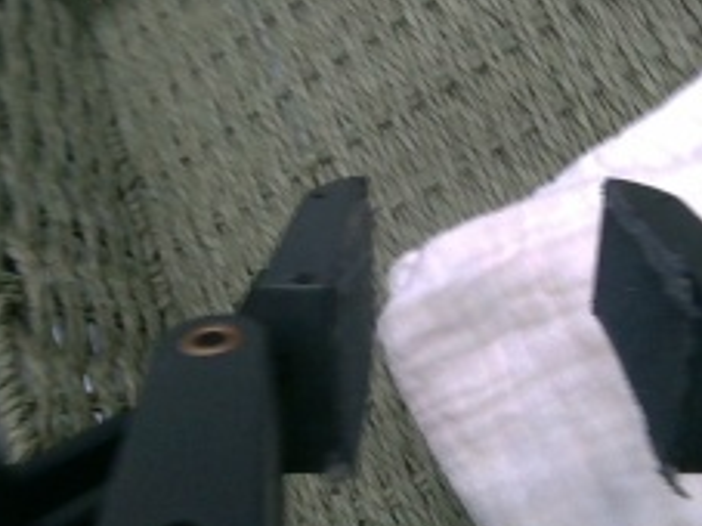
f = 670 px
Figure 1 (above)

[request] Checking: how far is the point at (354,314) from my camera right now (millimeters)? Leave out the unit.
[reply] 89
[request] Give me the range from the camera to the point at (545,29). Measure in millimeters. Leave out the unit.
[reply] 181
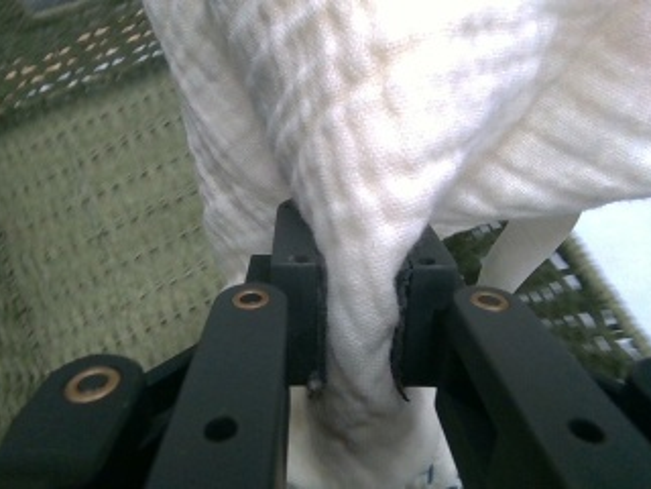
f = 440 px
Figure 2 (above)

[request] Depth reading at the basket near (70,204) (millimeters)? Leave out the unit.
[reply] 289
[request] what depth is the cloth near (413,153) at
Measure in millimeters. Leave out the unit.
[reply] 88
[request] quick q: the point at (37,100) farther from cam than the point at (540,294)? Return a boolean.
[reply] true
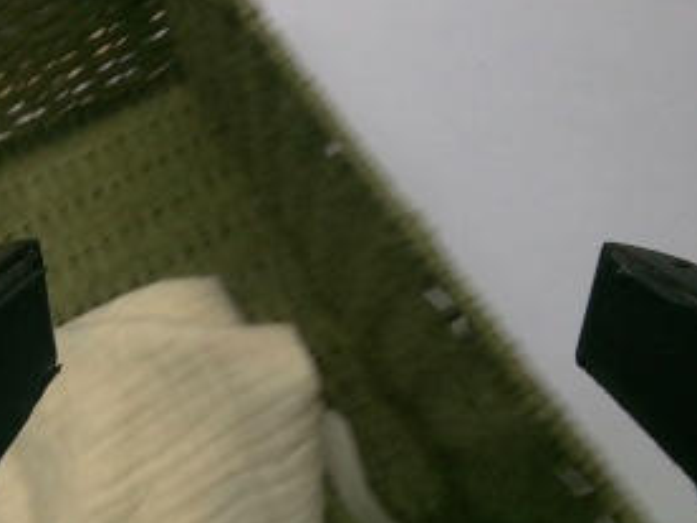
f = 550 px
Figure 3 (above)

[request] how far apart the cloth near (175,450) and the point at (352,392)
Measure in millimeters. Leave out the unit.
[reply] 78
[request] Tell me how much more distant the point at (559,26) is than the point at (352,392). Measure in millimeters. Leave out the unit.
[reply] 95
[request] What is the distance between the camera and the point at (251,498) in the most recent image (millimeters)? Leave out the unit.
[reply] 197
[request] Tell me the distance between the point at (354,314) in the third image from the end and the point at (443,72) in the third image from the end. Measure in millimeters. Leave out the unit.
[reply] 121
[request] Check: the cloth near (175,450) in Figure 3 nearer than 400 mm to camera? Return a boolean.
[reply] true
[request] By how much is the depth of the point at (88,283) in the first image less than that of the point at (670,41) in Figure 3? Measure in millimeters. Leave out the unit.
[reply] 149
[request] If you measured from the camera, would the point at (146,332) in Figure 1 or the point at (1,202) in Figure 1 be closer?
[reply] point at (1,202) in Figure 1
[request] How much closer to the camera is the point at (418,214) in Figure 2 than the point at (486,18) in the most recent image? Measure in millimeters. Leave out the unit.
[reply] 243
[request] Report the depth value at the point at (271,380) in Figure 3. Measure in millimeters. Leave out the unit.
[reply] 213
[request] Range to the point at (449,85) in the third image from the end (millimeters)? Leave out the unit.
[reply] 189
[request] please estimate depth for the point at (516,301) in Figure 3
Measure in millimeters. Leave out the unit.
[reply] 265
